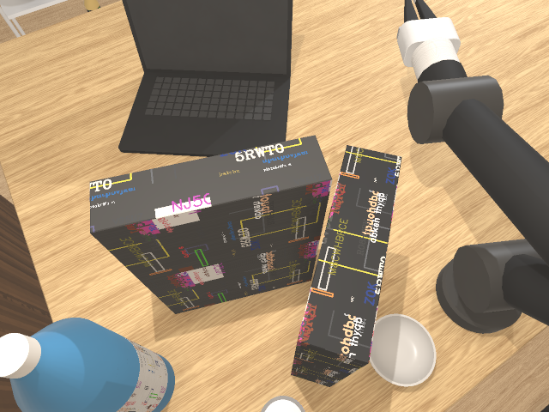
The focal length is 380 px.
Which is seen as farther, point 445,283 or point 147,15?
point 147,15

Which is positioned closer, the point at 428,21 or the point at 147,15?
the point at 428,21

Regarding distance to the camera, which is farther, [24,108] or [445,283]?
[24,108]

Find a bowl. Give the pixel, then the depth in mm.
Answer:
(402, 350), 557 mm

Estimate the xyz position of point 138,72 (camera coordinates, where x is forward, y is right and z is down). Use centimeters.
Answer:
(86.4, -31.3, -30.7)

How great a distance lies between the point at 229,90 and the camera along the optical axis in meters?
0.81

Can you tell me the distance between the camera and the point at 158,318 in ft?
1.94

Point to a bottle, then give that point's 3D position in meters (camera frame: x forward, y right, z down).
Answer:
(84, 370), at (0.319, -0.161, 0.140)

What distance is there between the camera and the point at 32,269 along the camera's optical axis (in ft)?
3.90

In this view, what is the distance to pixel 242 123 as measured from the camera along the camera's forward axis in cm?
76.8

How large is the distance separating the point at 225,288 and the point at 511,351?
0.43m

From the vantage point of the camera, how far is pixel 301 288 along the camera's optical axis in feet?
2.00

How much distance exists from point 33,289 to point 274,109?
2.994ft

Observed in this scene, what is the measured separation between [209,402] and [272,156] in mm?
377

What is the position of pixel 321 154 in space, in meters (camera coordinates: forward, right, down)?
(0.366, 0.046, -0.050)

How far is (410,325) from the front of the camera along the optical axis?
0.56 m

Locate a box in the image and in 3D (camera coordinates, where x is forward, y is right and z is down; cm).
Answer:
(217, 222), at (37.0, -5.6, 1.6)

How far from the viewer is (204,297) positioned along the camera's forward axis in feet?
1.83

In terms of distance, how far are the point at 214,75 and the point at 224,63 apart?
0.04 meters

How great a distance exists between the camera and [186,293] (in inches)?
20.55
